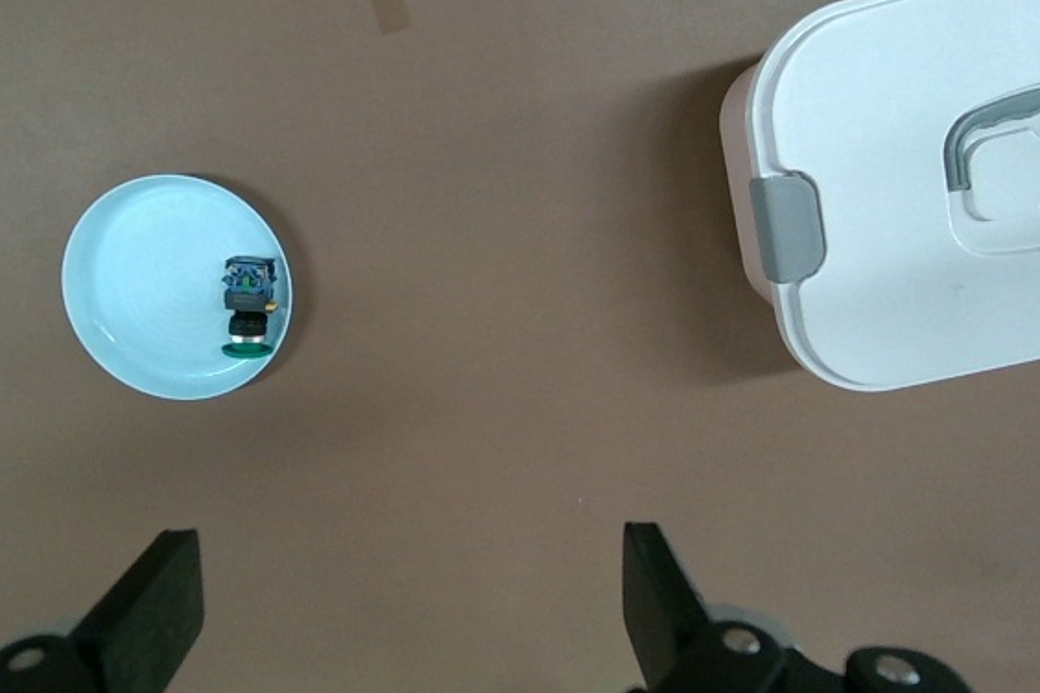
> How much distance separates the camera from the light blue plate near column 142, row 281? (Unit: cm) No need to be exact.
about 58 centimeters
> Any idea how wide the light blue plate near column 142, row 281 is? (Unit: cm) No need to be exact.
about 18 centimeters
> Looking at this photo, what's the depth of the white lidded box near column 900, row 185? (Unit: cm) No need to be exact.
about 41 centimeters
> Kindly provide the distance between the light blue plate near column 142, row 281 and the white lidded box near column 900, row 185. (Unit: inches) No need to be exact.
about 21 inches
